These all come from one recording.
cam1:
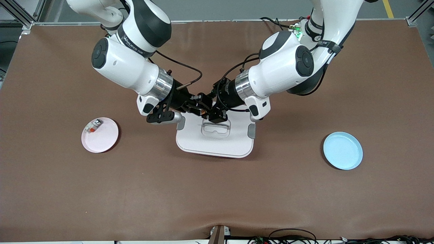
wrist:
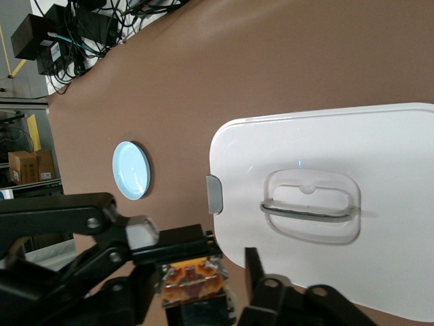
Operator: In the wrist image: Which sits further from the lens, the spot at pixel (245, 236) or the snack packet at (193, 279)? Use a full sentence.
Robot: As for the snack packet at (193, 279) and the spot at pixel (245, 236), the farther away is the spot at pixel (245, 236).
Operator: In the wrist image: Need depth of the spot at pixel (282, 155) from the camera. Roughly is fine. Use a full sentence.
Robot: The distance between the lens and the spot at pixel (282, 155) is 0.35 m.
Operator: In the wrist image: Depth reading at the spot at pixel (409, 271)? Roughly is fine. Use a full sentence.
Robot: Along the camera's viewing axis, the spot at pixel (409, 271) is 0.28 m out.
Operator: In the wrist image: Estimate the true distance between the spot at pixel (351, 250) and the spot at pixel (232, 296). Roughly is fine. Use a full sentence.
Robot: The straight-line distance between the spot at pixel (351, 250) and the spot at pixel (232, 296) is 0.24 m.
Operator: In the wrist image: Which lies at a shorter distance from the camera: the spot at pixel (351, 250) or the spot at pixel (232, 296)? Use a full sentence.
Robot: Between the spot at pixel (351, 250) and the spot at pixel (232, 296), the one more in the foreground is the spot at pixel (232, 296).
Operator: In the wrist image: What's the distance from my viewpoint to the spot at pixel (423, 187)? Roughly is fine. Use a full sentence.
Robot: Relative to the camera, the spot at pixel (423, 187) sits at a depth of 0.26 m.
